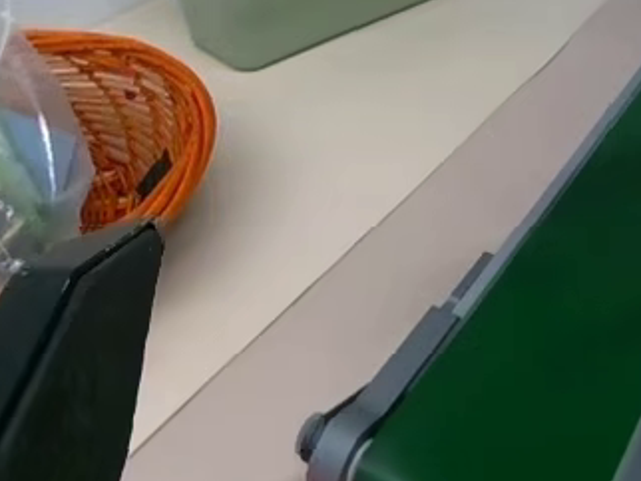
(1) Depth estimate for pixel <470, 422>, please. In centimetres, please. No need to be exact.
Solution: It's about 29 cm away.
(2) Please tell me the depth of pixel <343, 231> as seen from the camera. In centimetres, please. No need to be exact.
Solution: Looks like 47 cm.
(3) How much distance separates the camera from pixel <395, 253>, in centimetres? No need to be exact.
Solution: It's 45 cm away.
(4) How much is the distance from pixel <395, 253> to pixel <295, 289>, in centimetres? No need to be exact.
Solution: About 6 cm, straight-line.
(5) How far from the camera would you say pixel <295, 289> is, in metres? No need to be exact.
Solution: About 0.44 m.
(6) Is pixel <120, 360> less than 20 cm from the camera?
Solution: yes
